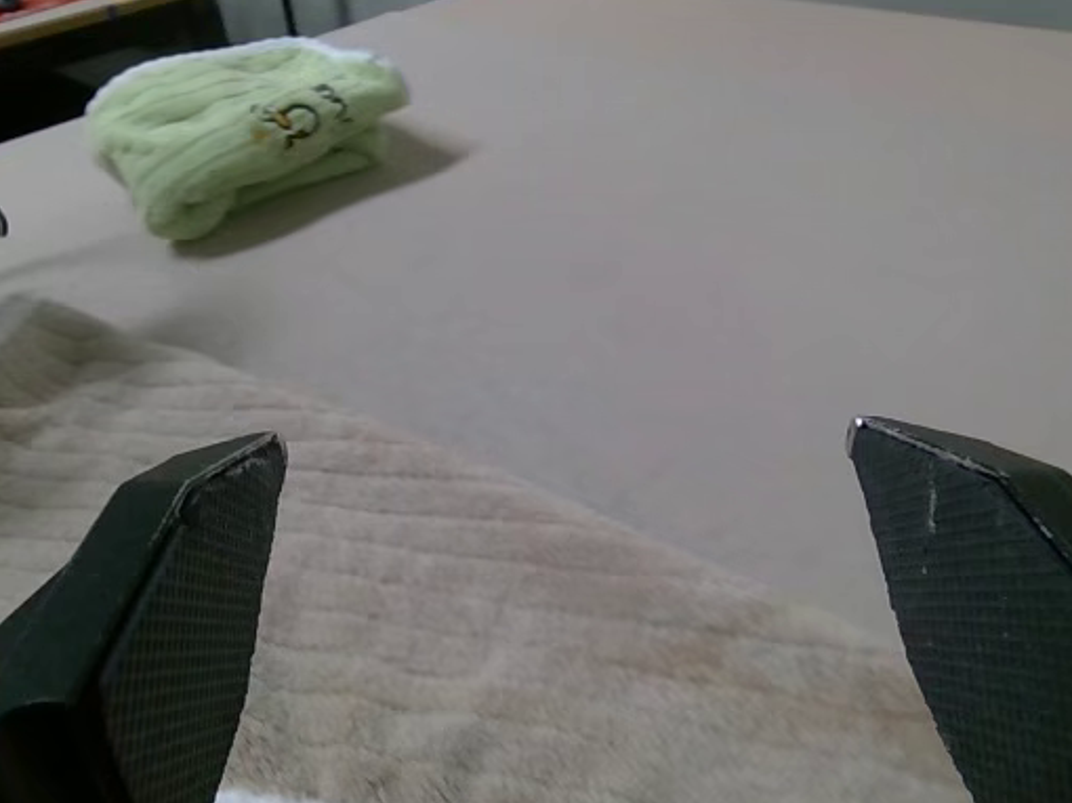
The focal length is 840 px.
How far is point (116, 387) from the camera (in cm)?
32.2
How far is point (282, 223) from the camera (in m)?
0.437
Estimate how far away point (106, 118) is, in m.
0.436
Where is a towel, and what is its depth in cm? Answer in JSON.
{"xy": [211, 133], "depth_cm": 41.5}
